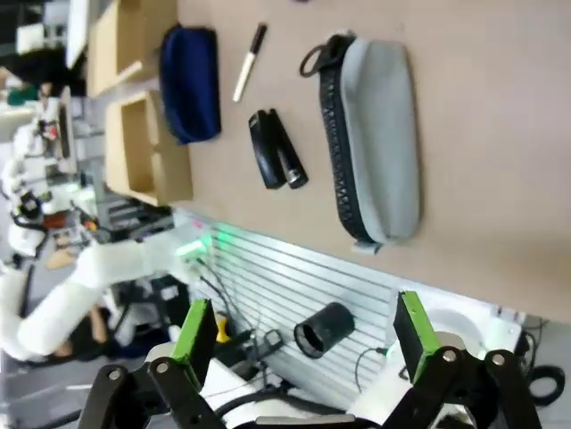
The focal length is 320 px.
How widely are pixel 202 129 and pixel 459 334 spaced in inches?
21.47

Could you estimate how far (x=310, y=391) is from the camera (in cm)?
80.2

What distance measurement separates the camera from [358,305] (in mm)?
622

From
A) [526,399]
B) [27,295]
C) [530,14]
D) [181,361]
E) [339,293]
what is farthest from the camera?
[27,295]

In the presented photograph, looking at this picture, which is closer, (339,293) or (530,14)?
(530,14)

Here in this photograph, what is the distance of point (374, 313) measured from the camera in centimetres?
59.6

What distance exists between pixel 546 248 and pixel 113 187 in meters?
0.98

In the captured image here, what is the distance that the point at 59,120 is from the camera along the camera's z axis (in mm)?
2039

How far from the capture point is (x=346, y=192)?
29.8 cm

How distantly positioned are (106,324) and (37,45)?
434.8cm

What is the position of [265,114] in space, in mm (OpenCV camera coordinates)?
(-28, -151, 443)

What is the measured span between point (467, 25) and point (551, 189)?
177mm

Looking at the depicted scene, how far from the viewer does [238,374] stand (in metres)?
0.89

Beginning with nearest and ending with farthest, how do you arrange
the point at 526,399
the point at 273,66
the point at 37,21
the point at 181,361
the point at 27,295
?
the point at 526,399, the point at 181,361, the point at 273,66, the point at 27,295, the point at 37,21

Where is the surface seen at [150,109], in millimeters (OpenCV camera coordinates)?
(-278, -232, 605)

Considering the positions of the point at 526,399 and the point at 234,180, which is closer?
the point at 526,399

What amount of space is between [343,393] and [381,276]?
1.158ft

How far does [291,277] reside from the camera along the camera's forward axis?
0.75 metres

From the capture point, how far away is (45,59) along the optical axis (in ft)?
6.02

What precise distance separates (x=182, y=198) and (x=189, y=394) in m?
0.64

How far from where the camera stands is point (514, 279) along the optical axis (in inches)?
10.76

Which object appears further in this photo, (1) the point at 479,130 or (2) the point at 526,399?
(1) the point at 479,130

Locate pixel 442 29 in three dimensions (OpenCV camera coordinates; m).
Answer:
(0.160, -0.195, 0.261)
